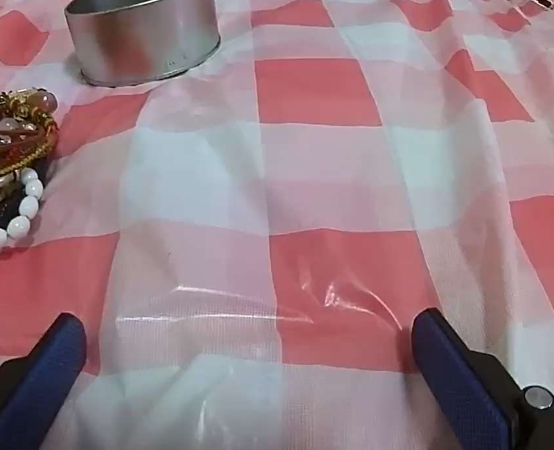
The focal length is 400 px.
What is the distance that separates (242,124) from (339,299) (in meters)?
0.095

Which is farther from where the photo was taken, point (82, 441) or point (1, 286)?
point (1, 286)

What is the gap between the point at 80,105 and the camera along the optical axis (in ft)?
0.657

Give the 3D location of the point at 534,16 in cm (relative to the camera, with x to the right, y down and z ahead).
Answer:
(27.3, -21.0, 31.3)

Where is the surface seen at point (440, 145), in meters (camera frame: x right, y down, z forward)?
(0.074, -0.035, 0.168)

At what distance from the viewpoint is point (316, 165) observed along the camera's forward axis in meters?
0.161

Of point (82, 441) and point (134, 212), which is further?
point (134, 212)

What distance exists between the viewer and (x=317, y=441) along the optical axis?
0.091 meters

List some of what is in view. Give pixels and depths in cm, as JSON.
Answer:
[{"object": "empty round silver tin", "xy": [141, 28], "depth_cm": 19.4}]

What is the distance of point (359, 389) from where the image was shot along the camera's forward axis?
102 millimetres

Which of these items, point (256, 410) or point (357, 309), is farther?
point (357, 309)

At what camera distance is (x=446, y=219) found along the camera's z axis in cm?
14.1

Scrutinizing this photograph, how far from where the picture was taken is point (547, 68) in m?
0.202

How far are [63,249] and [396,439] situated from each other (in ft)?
0.407

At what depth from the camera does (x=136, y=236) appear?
0.135 metres

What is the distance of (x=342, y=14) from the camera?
0.259 meters

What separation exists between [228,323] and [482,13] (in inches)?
13.09

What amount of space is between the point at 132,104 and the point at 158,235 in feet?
0.298
